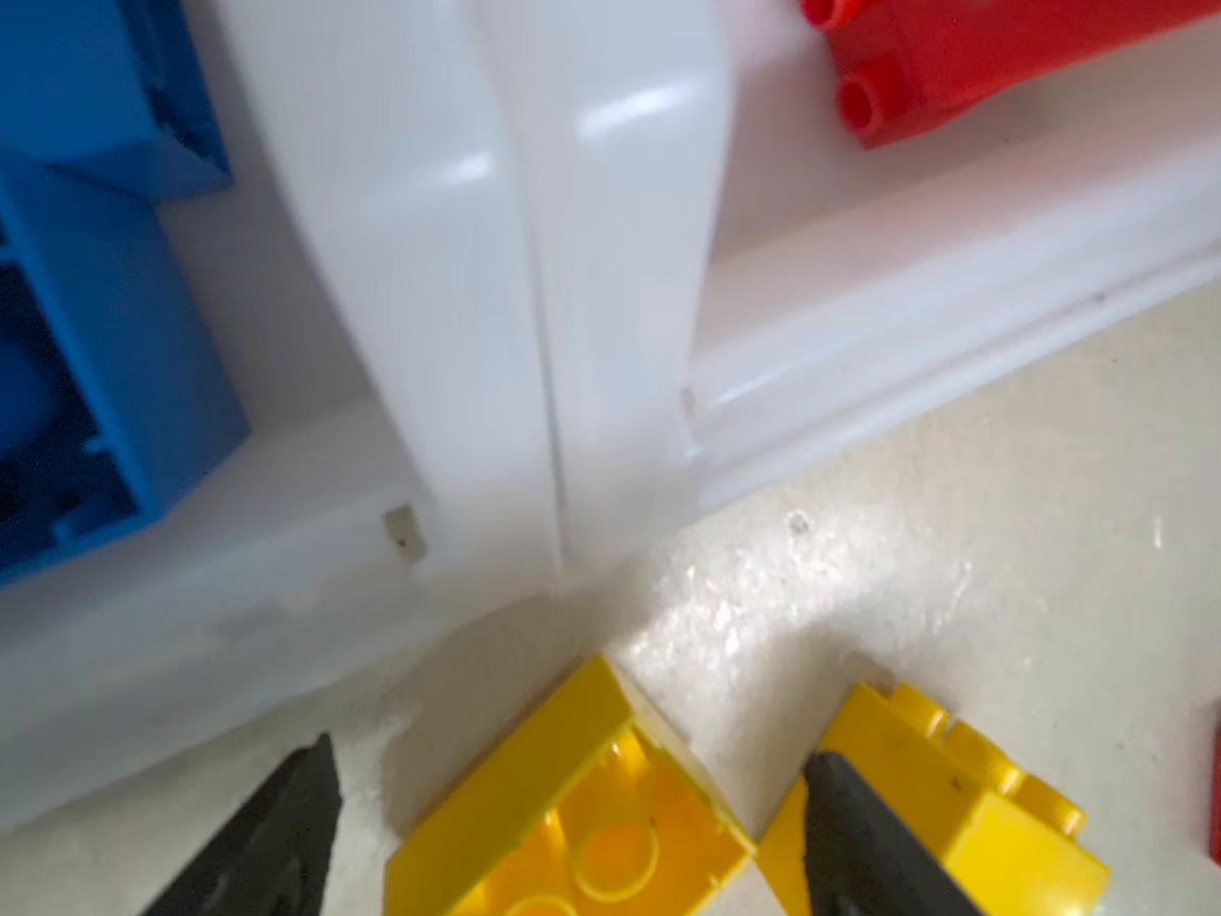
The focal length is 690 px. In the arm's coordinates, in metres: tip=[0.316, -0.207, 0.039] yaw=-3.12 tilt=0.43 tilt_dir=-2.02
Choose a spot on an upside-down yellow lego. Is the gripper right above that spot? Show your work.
Upside-down yellow lego: pixel (557, 879)
Spot straight below the gripper: (557, 767)
Error right in the image ≈ 0.000 m
Error up in the image ≈ -0.018 m
Image right, in the arm's axes = (cos(yaw), sin(yaw)) = (cos(-3.12), sin(-3.12)) = (-1.000, -0.022)
Image up, in the arm's axes = (-sin(yaw), cos(yaw)) = (0.022, -1.000)
Move = error right · image right + error up · image up = 0.000 · (-1.000, -0.022) + (-0.018) · (0.022, -1.000) = (0.000, 0.018) m
Target = tip + move = (0.316, -0.207) + (0.000, 0.018) = (0.316, -0.189) m
Distance to move = √(0.000² + 0.018²) = 0.018 m
Lined up (within 0.02 m)? 0.018 < 0.02, so yes
